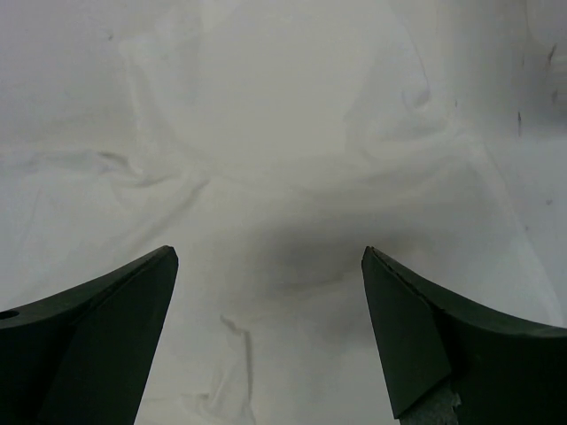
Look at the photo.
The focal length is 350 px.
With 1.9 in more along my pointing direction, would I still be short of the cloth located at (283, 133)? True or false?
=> True.
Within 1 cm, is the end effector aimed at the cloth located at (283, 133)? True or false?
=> False.
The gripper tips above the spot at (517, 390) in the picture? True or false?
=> True.
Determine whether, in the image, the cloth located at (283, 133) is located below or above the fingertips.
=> Above.
